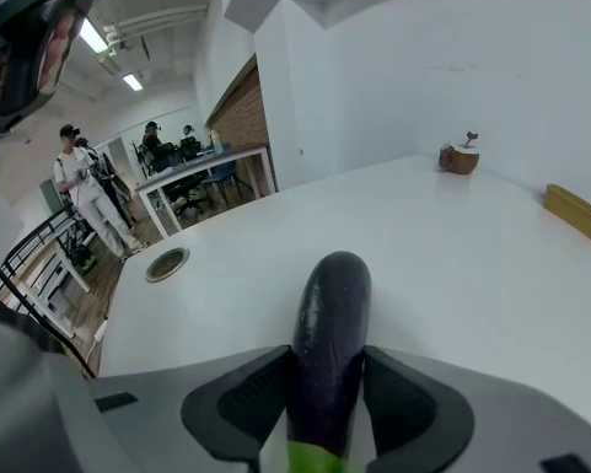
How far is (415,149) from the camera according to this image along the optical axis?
21.33 inches

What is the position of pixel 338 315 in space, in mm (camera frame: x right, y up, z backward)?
(24, -45, -97)

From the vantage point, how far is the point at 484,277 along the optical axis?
0.391 feet

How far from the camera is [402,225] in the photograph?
0.695 ft

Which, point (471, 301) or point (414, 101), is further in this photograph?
point (414, 101)

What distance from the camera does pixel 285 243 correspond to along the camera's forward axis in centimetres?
22.0

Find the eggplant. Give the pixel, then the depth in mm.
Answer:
(332,331), 92 mm

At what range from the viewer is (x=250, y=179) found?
2.90 m

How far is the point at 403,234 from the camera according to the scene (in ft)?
0.65

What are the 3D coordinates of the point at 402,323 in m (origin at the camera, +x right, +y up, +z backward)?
(0.076, -0.063, -0.110)

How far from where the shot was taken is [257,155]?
2.17 m

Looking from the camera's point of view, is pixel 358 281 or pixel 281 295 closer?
pixel 358 281

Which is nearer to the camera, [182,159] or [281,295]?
[281,295]

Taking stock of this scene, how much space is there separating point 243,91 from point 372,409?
8.489 feet

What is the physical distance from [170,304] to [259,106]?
6.617ft

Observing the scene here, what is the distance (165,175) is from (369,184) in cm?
174.2

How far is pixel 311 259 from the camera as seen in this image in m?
0.19

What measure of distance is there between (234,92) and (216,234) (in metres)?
2.75

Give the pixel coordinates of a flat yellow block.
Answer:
[576,211]
